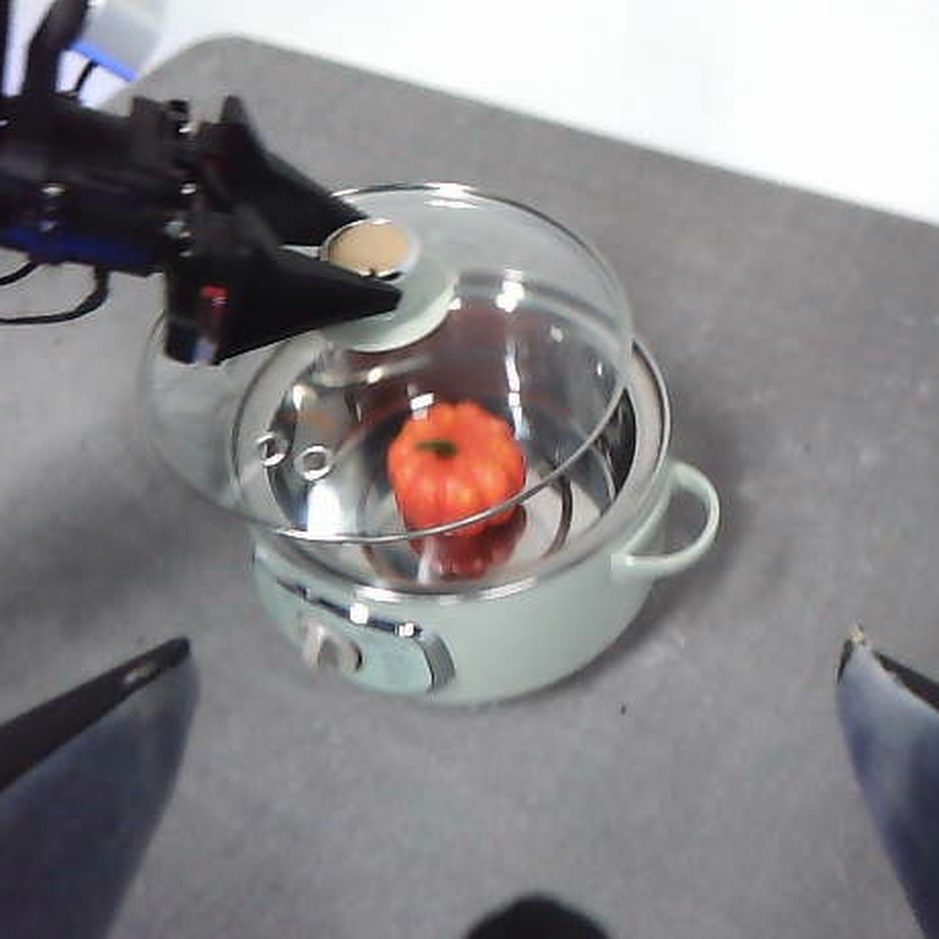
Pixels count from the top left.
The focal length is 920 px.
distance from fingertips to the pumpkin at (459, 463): 15.1 inches.
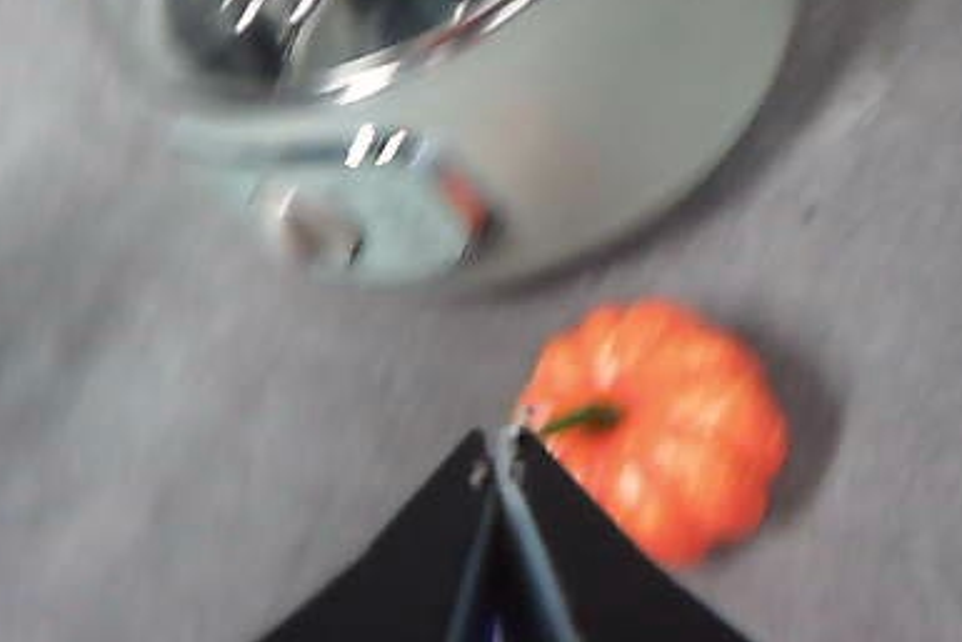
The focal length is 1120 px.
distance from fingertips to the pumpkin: 8.0 inches.
